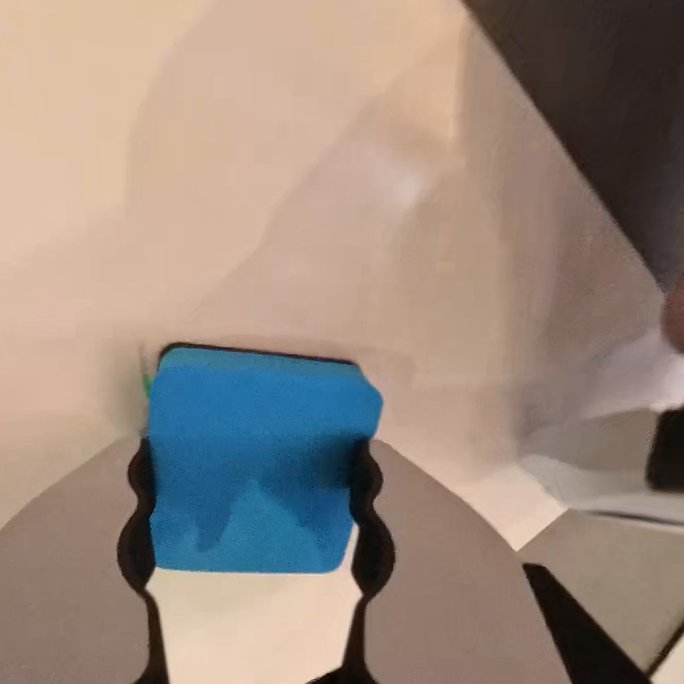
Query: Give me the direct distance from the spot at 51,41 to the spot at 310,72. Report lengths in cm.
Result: 4.9 cm
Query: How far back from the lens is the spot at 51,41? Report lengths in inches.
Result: Close to 4.6 in.
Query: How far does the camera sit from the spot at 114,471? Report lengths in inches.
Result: The camera is 4.1 in from the spot at 114,471.
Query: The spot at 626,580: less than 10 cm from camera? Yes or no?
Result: no
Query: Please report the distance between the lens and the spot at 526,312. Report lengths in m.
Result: It's roughly 0.157 m from the lens.
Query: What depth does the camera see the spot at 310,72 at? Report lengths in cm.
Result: 13.1 cm.
